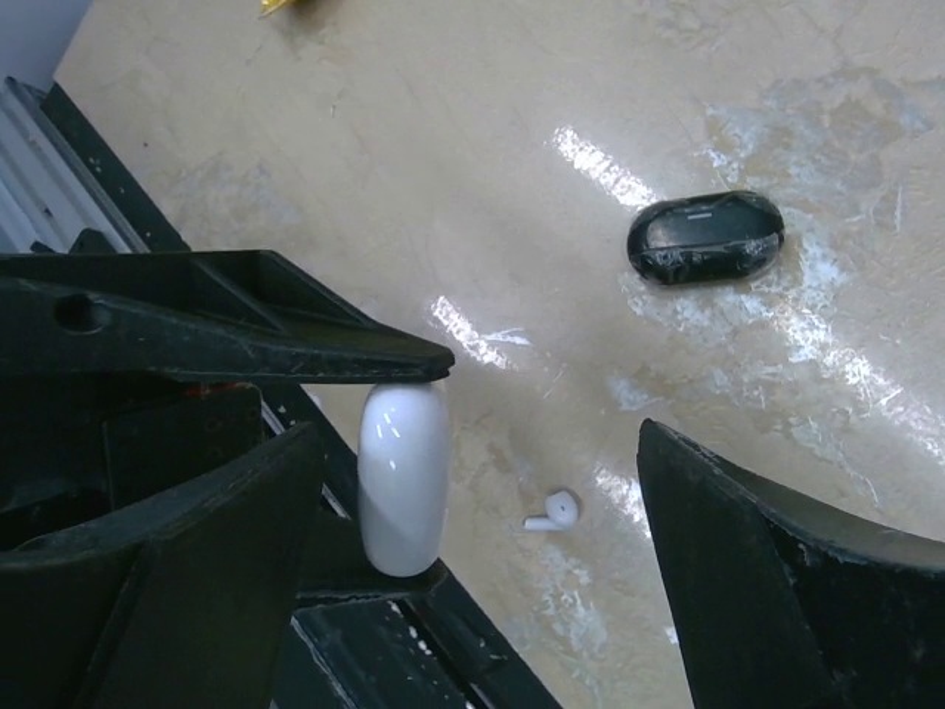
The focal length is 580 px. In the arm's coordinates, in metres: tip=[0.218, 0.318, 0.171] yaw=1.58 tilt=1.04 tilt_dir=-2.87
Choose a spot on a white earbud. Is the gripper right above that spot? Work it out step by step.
White earbud: at (563, 510)
Going straight down, the gripper lands at: (611, 430)
Error right in the image ≈ -0.023 m
Error up in the image ≈ -0.039 m
Image right, in the arm's axes = (cos(yaw), sin(yaw)) = (cos(1.58), sin(1.58)) = (-0.009, 1.000)
Image up, in the arm's axes = (-sin(yaw), cos(yaw)) = (-1.000, -0.009)
Move = error right × image right + error up × image up = -0.023 × (-0.009, 1.000) + (-0.039) × (-1.000, -0.009) = (0.039, -0.023) m
Goal = tip + move = (0.218, 0.318) + (0.039, -0.023) = (0.257, 0.295) m
Length of the move = √(0.039² + (-0.023)²) = 0.045 m
Lined up (within 0.02 m)? 0.045 ≥ 0.02, so no
